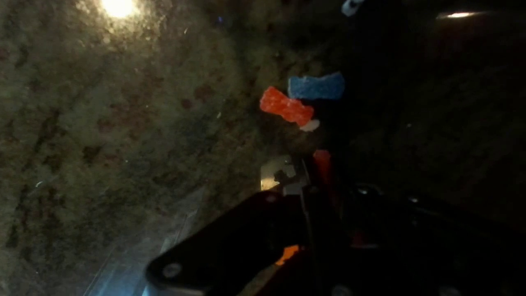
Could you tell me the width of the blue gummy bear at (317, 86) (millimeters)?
It's about 12 mm across.
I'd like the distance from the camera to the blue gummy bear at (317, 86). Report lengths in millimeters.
It's 159 mm away.
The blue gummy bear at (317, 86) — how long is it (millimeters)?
About 30 mm, I think.
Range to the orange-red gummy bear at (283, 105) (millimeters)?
It's about 159 mm away.
